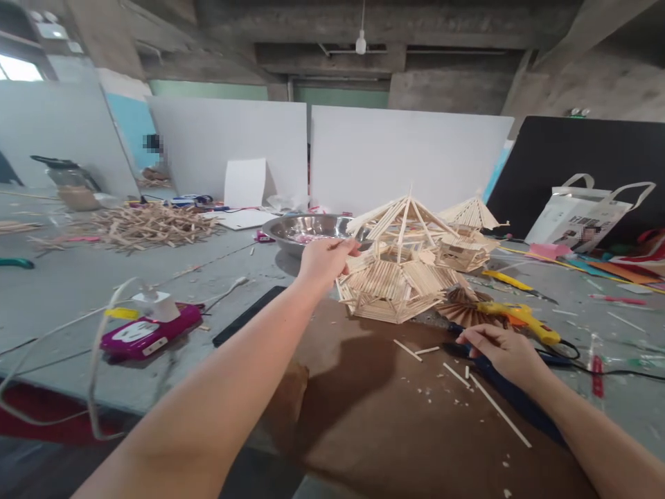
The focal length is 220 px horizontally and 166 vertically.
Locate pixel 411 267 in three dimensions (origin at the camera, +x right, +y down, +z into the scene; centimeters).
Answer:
(13.6, 4.1, 36.1)

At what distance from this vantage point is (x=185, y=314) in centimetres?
39.9

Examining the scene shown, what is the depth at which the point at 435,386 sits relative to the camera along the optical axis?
0.888 feet

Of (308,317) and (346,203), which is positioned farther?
(346,203)

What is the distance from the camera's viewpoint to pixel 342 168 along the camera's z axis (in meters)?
1.007

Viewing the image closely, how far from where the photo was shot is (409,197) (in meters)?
0.322

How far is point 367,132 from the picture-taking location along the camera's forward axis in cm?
89.8

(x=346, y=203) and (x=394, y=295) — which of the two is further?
(x=346, y=203)

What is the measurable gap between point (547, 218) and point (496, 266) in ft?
1.338

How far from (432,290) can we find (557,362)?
24.3cm

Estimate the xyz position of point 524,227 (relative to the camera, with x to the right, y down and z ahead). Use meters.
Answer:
(0.844, -0.130, 0.835)

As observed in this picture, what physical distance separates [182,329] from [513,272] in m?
0.785

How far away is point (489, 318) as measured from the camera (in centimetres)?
37.6

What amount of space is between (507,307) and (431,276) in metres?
0.179

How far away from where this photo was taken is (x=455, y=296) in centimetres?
43.7

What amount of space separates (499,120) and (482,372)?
3.393 feet

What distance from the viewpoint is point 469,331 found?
0.262 m

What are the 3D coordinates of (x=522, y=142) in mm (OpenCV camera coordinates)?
(704, -534, 701)

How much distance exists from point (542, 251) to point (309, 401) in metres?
0.848

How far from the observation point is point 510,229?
87.1 cm

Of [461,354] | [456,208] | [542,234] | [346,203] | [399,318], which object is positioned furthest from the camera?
[346,203]

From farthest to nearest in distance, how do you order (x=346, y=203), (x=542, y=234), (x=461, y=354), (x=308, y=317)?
(x=346, y=203) > (x=542, y=234) > (x=461, y=354) > (x=308, y=317)
